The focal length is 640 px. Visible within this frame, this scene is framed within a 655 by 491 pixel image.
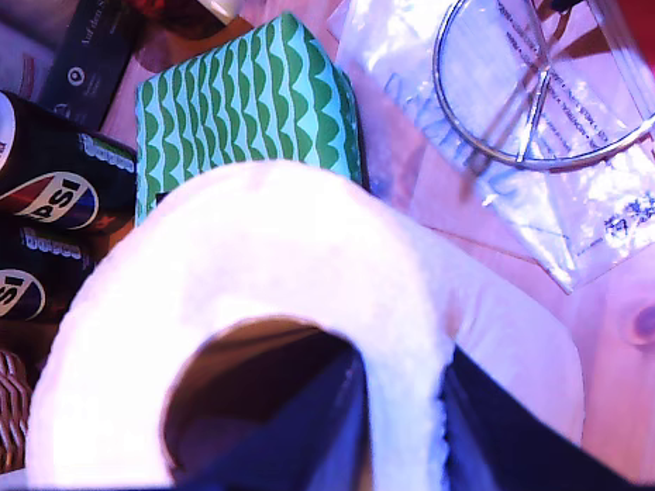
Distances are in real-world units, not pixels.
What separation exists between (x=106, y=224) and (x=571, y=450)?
38.1cm

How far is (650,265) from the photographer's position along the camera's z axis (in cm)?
29.0

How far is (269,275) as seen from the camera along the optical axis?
12.6 centimetres

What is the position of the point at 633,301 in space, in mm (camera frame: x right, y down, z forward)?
(143, 27, 290)

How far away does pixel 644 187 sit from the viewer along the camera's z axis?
29.7 cm

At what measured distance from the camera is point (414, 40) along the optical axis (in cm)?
37.0

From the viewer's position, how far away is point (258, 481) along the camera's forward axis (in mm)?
82

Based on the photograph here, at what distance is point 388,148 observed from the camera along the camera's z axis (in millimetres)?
364

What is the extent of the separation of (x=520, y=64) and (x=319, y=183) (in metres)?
0.250

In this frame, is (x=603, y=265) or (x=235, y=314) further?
(x=603, y=265)

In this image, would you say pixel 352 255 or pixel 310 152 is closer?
pixel 352 255

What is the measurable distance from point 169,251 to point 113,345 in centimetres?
2.1

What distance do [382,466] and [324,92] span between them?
9.81 inches

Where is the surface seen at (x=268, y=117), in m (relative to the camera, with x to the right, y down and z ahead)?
(-0.032, -0.069, 0.346)

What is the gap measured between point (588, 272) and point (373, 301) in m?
0.215

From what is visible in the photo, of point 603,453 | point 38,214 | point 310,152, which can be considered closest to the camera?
point 603,453

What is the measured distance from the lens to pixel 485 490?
0.293ft

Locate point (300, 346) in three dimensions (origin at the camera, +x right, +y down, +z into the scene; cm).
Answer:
(-0.5, 2.1, 13.3)

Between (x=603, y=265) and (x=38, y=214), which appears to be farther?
(x=38, y=214)

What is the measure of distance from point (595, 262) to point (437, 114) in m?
0.119

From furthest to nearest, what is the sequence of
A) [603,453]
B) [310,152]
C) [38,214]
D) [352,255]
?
[38,214] → [310,152] → [603,453] → [352,255]

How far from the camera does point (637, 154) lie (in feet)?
0.988

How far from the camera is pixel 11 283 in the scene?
1.257 ft
